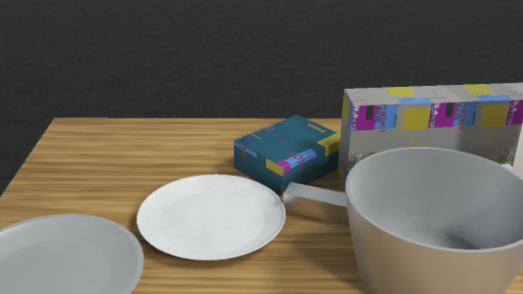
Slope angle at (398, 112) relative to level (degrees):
90
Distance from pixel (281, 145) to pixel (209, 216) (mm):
108
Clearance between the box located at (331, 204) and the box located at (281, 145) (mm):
8
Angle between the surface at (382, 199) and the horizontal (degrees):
77
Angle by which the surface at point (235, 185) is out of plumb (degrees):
69
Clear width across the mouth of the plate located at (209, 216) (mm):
131
